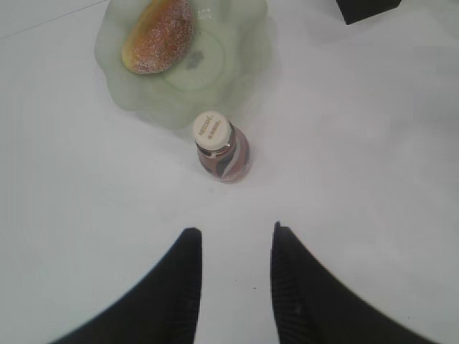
**How far should you strafe to line up with the coffee?**
Left: 9 millimetres.

**How far in front of the end effector tip, along its axis, is the coffee?**
189 millimetres.

